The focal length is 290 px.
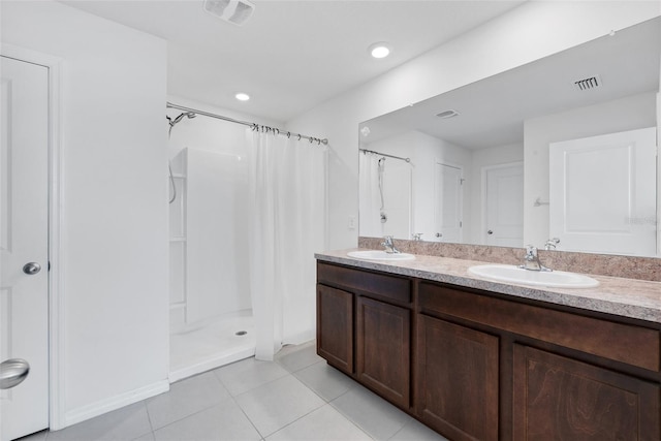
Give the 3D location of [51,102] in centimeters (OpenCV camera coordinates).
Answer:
(-153, -65, 159)

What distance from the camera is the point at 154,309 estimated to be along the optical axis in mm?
1914

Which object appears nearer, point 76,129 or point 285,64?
point 76,129

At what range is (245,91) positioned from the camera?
2783 millimetres

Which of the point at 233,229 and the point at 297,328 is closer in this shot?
the point at 297,328

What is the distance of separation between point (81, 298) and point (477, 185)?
8.39 feet

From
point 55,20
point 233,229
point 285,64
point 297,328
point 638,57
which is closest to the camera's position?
point 638,57

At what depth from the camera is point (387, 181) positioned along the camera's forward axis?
2.49 metres

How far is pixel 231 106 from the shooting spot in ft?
10.4

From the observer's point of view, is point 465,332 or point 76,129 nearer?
point 465,332

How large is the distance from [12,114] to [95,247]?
79 centimetres

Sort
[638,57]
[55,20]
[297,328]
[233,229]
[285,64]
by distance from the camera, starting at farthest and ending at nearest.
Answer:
[233,229], [297,328], [285,64], [55,20], [638,57]

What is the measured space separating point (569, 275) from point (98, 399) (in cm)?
268

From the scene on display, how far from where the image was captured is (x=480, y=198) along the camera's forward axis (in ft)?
6.39

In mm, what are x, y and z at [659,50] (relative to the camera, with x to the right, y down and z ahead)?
(1475, -764, 1298)

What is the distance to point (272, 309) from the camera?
2480mm

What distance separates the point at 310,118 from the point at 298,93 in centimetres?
42

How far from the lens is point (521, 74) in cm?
167

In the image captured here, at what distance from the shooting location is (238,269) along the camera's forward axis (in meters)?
3.33

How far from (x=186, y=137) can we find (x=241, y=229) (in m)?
1.13

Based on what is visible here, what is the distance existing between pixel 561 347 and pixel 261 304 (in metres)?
2.01

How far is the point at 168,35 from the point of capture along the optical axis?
6.33 feet

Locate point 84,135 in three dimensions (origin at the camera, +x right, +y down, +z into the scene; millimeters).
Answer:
(-1438, -494, 1690)
